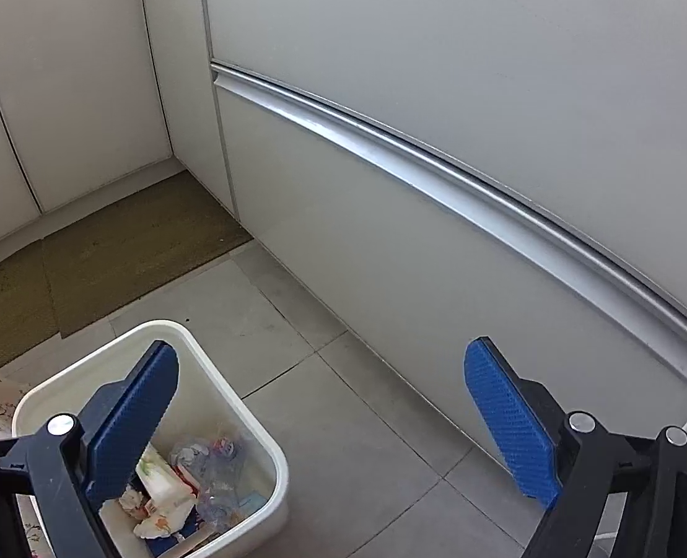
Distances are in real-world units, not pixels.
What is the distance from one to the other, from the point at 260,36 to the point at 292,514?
0.612 meters

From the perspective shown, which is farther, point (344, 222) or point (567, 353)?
point (344, 222)

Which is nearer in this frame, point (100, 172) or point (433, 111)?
point (433, 111)

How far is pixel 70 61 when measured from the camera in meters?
0.587

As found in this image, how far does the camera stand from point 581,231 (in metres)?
0.213

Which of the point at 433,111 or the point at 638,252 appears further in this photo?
the point at 433,111

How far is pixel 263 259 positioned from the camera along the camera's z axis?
78.2 cm

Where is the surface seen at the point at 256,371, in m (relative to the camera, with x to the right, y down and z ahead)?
(-0.140, 0.153, 0.609)

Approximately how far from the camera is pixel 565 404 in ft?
0.946

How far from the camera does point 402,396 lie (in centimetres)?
58.1

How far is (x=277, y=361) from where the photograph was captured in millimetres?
622

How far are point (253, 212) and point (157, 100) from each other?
18.48 inches

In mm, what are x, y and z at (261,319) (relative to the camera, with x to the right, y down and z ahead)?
(-148, 74, 681)

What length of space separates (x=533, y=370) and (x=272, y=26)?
0.434 metres

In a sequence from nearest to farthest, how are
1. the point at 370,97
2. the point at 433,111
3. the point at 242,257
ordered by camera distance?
the point at 433,111 < the point at 370,97 < the point at 242,257

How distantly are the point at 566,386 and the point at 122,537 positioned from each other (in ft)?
1.583

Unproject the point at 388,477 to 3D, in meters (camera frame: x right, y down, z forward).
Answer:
(0.067, 0.284, 0.495)

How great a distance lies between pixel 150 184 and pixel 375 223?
2.729ft

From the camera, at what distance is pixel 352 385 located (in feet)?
1.956

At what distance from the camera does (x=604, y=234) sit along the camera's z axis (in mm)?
201

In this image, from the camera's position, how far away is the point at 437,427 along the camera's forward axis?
545 mm

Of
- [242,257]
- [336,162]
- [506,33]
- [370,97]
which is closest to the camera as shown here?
[506,33]

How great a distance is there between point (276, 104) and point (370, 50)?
0.182 m
